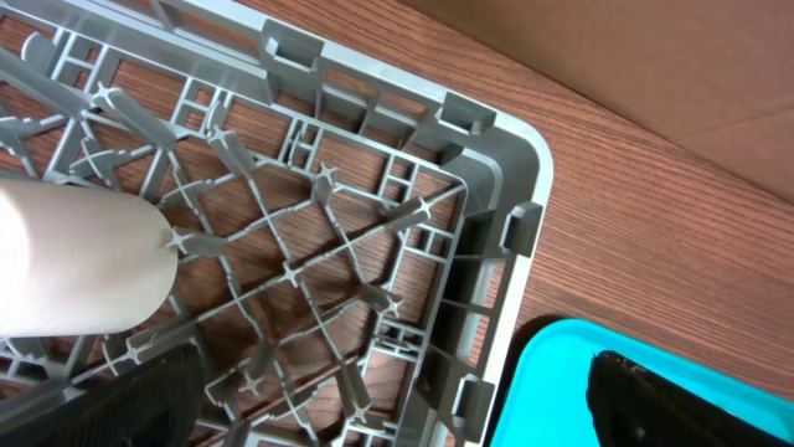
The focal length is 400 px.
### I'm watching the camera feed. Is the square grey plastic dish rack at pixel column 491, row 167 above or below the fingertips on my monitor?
Above.

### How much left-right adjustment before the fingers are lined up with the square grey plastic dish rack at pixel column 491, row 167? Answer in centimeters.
Right by 6.0 cm.

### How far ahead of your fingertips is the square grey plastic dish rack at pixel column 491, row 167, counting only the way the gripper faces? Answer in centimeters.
~17.5 cm.

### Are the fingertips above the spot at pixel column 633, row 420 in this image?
Yes.

